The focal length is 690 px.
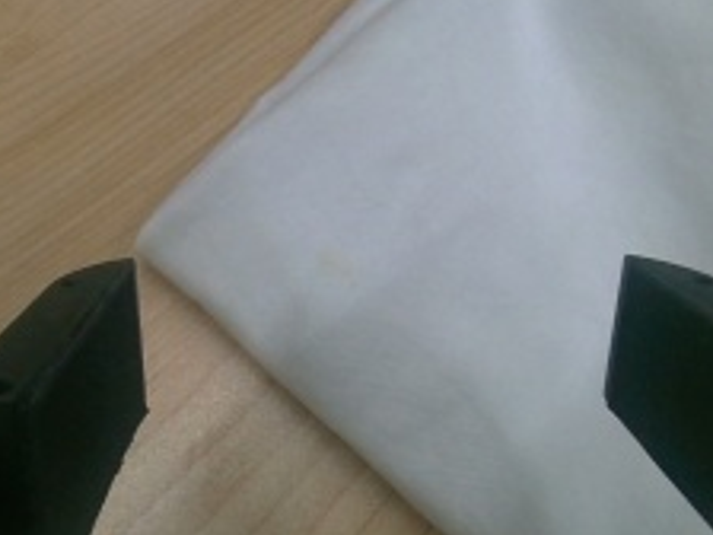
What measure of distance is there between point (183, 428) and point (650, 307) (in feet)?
0.33

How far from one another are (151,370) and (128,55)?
9.0cm

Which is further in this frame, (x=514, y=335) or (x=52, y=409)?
(x=514, y=335)

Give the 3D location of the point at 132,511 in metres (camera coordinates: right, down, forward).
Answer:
(-0.048, 0.051, 0.143)

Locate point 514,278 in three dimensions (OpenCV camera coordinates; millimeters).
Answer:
(37, 3, 170)

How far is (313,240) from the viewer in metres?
0.17

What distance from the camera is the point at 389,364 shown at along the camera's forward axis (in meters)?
0.16

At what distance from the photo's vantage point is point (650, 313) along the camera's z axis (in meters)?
0.09

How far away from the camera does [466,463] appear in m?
0.15

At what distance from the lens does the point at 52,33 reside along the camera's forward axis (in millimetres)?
187

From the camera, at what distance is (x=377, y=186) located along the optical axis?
17.3 cm

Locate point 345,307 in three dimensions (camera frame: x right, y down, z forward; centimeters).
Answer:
(-0.3, 0.9, 16.2)

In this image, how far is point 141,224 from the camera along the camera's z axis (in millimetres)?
167

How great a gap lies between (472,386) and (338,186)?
5.7 cm

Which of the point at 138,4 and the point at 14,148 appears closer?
the point at 14,148

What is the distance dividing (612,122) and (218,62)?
10.5 centimetres

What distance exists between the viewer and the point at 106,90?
0.594 feet

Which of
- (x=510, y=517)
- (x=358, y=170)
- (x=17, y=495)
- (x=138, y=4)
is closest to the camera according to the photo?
(x=17, y=495)

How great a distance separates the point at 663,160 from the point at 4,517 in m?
0.17

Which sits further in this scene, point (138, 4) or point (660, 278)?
point (138, 4)

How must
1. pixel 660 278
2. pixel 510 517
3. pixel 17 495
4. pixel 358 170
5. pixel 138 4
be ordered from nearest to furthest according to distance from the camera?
pixel 17 495 < pixel 660 278 < pixel 510 517 < pixel 358 170 < pixel 138 4

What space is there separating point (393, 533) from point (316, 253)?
6.5cm

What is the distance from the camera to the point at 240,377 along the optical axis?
0.511 feet
